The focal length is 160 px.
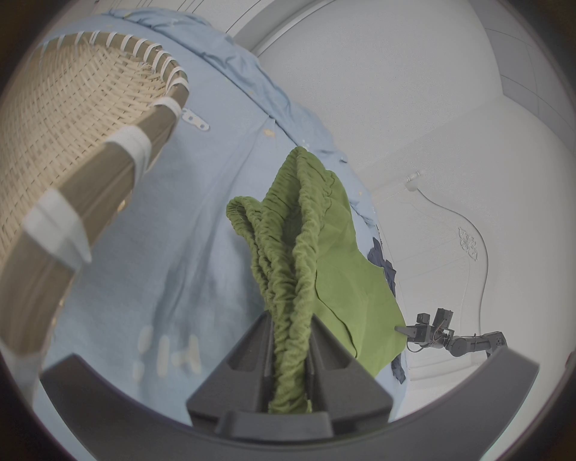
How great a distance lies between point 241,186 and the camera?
184 millimetres

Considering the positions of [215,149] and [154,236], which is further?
[215,149]

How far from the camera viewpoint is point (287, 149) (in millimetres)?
360

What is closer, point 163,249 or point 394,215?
point 163,249

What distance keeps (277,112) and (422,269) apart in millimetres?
1105

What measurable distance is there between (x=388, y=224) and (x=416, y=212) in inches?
9.26

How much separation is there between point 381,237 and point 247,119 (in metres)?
1.161

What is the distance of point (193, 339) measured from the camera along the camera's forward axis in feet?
0.271

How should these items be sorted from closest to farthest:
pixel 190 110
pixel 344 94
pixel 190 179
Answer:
pixel 190 179
pixel 190 110
pixel 344 94

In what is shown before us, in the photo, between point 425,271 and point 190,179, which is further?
point 425,271

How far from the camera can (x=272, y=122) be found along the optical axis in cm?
37.3

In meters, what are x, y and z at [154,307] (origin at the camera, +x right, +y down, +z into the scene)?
(-0.084, 0.048, 0.072)

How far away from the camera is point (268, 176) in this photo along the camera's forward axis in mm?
242

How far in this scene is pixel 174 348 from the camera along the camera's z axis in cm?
7.0

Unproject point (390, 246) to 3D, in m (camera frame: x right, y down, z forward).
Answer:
(0.732, 0.111, 0.986)

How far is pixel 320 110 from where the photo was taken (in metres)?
1.171

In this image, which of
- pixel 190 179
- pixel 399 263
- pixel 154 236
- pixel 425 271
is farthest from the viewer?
pixel 399 263

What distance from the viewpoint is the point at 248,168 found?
208 millimetres

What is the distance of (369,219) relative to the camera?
77.3 centimetres

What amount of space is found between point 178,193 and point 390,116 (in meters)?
1.824

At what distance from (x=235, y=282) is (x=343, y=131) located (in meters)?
1.658

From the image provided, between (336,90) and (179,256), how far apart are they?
160.3 cm

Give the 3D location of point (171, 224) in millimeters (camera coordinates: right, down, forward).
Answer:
(-89, -5, 103)
